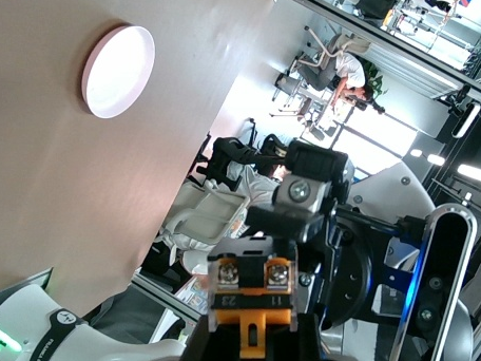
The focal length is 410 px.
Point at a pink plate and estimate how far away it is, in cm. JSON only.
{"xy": [119, 71], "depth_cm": 74.3}
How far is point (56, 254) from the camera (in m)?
0.887
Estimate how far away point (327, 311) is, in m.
0.256
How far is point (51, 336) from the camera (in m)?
0.769
